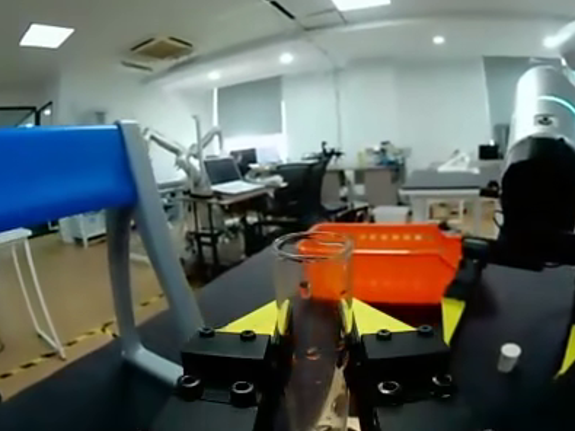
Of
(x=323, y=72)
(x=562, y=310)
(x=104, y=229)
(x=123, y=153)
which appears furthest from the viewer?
(x=323, y=72)

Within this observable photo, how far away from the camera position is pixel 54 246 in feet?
11.413

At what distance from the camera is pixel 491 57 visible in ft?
12.338

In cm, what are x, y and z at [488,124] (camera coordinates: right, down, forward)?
(318.3, -139.9, 401.5)

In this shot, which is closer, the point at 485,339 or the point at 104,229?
the point at 485,339

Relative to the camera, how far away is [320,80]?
501.1cm

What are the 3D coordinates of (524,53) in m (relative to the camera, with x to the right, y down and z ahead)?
(3.748, -2.518, 3.324)

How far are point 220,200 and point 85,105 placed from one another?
3.520m

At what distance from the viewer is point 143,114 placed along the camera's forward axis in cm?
468.4

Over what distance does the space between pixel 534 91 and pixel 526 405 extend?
13.37 inches

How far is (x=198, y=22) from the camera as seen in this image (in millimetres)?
2951

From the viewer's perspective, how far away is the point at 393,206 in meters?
3.718

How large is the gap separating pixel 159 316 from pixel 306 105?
5.237 metres

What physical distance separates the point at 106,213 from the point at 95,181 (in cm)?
7.3

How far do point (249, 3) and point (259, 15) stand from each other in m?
0.330

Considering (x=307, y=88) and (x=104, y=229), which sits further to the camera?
(x=307, y=88)

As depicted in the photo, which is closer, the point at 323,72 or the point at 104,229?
the point at 104,229

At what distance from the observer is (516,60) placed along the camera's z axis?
3.581 metres

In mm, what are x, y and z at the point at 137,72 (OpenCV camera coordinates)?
(-2524, -2272, 4262)

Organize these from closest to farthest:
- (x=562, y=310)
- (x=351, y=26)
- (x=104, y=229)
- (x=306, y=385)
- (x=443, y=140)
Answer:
(x=306, y=385)
(x=562, y=310)
(x=351, y=26)
(x=104, y=229)
(x=443, y=140)

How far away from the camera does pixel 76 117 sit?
361.7 cm

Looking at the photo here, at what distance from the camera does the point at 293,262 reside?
10.2cm

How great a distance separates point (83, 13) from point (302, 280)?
3517 mm
